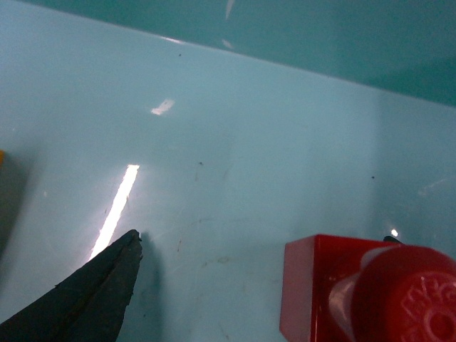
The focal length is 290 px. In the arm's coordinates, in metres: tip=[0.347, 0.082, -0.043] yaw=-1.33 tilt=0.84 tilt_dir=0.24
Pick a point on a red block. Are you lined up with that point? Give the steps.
Red block: at (370, 292)
Where the gripper would land if lowered straight down: (256, 243)
Error right in the image ≈ 0.019 m
Error up in the image ≈ -0.014 m
Image right, in the arm's axes = (cos(yaw), sin(yaw)) = (cos(-1.33), sin(-1.33)) = (0.238, -0.971)
Image up, in the arm's axes = (-sin(yaw), cos(yaw)) = (0.971, 0.238)
Move = error right × image right + error up × image up = 0.019 × (0.238, -0.971) + (-0.014) × (0.971, 0.238) = (-0.009, -0.022) m
Target = tip + move = (0.347, 0.082) + (-0.009, -0.022) = (0.338, 0.060) m
Length of the move = √((-0.009)² + (-0.022)²) = 0.024 m
Lined up (within 0.02 m)? 0.024 ≥ 0.02, so no
